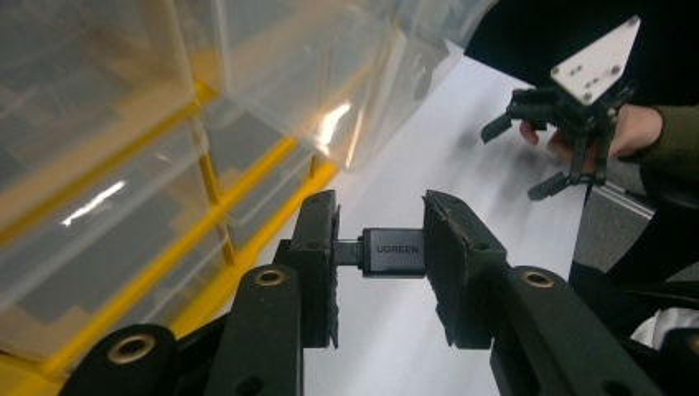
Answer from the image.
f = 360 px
Q1. How far off is the small grey adapter near (394, 251) from whoever took this picture? Tell me briefly.
A1. It's roughly 0.093 m from the lens.

Q2. Tell me the distance between the camera and pixel (500, 185). Tell me briefly.
A2. That's 0.454 m.

Q3. Pixel (691, 218) or pixel (208, 136), farther from camera? Tell me briefly.
A3. My answer is pixel (691, 218).

Q4. How long would a straight line from the small grey adapter near (394, 251) to pixel (500, 185) be? Tell me briefly.
A4. That's roughly 0.405 m.

